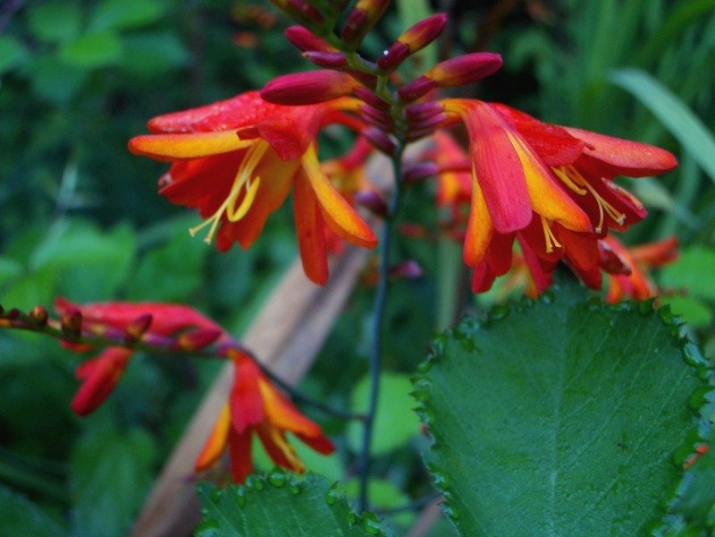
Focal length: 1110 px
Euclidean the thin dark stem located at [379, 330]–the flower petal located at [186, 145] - 6 cm.
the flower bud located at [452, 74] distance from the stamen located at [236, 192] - 4 cm.
